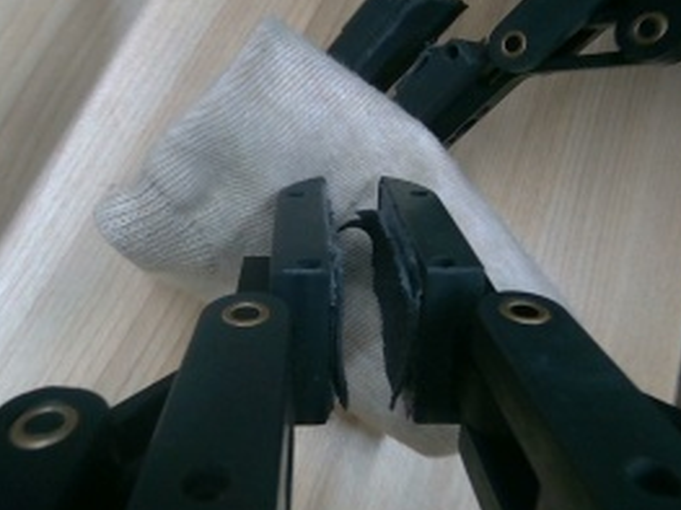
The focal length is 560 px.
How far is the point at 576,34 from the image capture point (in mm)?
106

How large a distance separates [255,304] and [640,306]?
0.438 feet

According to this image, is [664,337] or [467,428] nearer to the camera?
[467,428]

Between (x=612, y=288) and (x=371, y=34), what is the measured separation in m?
0.100

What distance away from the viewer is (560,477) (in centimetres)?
5.3

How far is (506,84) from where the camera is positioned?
114 mm

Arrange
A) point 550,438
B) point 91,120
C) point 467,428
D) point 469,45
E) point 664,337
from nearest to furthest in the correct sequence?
point 550,438
point 467,428
point 469,45
point 91,120
point 664,337

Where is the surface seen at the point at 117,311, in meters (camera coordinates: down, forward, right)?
(0.013, 0.129, -0.052)

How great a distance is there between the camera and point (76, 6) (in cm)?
14.2

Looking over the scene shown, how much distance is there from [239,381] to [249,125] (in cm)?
4.3

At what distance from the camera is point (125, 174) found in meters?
0.136

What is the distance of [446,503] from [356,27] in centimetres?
11.3

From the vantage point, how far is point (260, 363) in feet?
0.208

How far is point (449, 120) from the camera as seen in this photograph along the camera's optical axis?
0.123 meters

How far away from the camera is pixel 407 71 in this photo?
4.93 inches

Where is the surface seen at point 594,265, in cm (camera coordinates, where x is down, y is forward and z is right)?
(0.3, 16.3, 7.2)

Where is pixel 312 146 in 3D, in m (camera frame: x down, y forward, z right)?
(-0.018, 0.090, -0.005)

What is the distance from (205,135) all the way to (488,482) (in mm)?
63

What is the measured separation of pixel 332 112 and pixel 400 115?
1.2 cm

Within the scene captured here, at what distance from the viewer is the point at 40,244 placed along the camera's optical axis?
12.7 centimetres

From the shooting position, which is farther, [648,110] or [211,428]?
[648,110]

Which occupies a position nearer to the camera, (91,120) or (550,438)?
(550,438)

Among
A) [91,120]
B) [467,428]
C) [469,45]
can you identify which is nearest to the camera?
[467,428]
